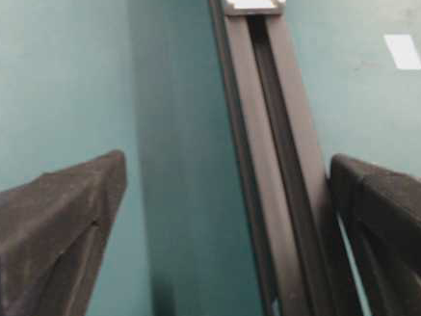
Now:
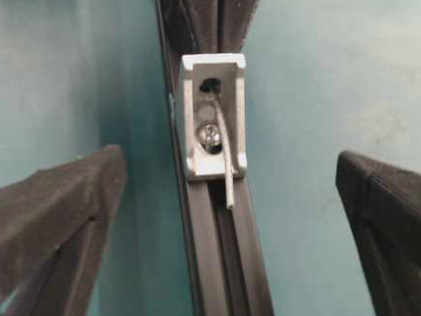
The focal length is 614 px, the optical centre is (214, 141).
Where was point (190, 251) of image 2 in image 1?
[229, 82]
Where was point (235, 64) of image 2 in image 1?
out of view
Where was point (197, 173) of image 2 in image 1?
[236, 7]
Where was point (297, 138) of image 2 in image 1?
[328, 7]
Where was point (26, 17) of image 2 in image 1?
out of view
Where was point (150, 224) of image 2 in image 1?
[186, 78]
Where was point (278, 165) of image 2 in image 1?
[311, 30]
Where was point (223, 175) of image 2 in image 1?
[262, 11]
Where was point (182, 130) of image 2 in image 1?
out of view
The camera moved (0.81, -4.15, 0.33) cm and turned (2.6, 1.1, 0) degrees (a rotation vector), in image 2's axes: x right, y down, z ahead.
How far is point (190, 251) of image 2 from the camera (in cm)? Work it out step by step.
Same point in image 1: (229, 82)
Lens distortion: small
With the camera's turn undone = (229, 82) rotated by (-2.6, -1.1, 0) degrees = (217, 110)
Parallax in y = 110 - 251 = -141 px
Pixels from centre = 110 - 141 = -31 px
Depth = (focal length * move down - pixels from centre * move ahead) / parallax = (614 * (-4.15) - (-31) * 0.33) / (-141) = (-2548.1 - (-10.23)) / (-141) = -2537.87 / (-141) = 18.0 cm
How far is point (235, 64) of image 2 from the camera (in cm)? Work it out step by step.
Same point in image 1: out of view, so can't triangulate
Estimated depth ~ 18.0 cm
